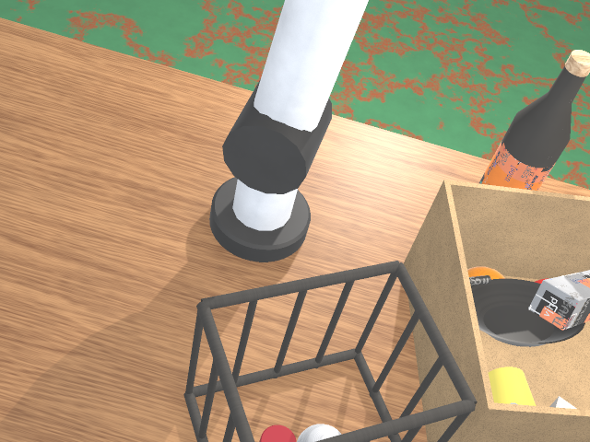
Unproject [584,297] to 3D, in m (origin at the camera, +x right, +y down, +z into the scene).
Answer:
(0.304, 0.081, 0.782)

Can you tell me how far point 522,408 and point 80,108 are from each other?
0.752 m

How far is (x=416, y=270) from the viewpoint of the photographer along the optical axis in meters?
0.972

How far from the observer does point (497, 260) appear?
3.334 feet

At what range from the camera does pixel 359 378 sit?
0.901 metres

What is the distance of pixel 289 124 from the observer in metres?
0.832

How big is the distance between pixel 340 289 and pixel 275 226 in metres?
0.119

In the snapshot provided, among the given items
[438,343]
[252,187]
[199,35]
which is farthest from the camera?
[199,35]

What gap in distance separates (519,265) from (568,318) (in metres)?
0.256

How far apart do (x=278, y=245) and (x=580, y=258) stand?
41.2cm

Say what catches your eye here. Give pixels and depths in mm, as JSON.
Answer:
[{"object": "plate", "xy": [513, 315], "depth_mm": 898}]

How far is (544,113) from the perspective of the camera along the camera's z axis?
93.8 cm

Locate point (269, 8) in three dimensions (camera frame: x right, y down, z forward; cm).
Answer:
(-8.6, -72.0, 252.7)

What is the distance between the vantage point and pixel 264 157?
2.802ft

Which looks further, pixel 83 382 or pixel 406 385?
pixel 406 385

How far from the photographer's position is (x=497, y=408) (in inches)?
28.00

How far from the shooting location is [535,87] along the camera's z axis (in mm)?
2509

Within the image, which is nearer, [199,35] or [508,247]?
[508,247]
